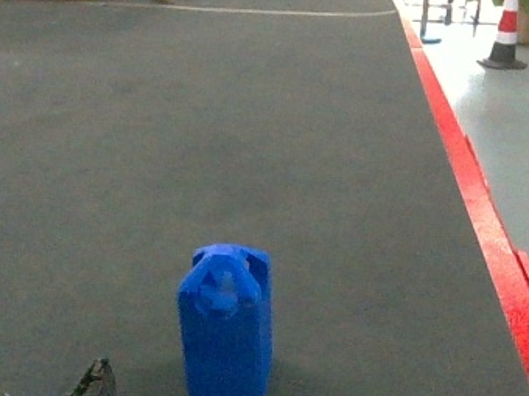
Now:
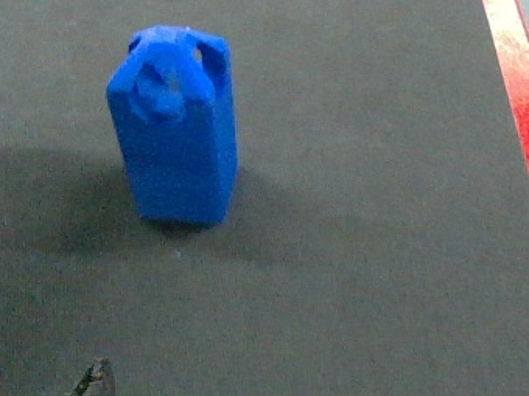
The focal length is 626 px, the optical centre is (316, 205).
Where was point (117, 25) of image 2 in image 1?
[168, 244]
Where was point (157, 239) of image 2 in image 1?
out of view
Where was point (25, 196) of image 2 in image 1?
hidden
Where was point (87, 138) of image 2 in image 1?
[145, 335]
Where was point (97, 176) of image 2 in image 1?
[153, 367]
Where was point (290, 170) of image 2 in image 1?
[316, 360]
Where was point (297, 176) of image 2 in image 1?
[323, 365]
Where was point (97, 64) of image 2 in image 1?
[152, 275]
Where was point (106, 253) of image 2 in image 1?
out of view
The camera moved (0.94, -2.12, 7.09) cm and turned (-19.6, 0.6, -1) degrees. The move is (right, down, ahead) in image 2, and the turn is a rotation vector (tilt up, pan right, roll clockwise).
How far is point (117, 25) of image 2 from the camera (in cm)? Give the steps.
Same point in image 1: (168, 244)
Lens distortion: small
Without the rotation = (168, 244) rotated by (19.6, -0.6, 1) degrees = (156, 22)
Parallax in x = 156 - 117 = 39 px
Pixels from centre = 156 - 316 = -160 px
Depth = (focal length * move right - pixels from centre * move ahead) / parallax = (626 * 0.94 - (-160) * 7.09) / 39 = (588.44 - (-1134.4)) / 39 = 1722.84 / 39 = 44.2 cm
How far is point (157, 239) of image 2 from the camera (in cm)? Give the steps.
Same point in image 1: out of view, so can't triangulate
Estimated depth ≈ 30.8 cm
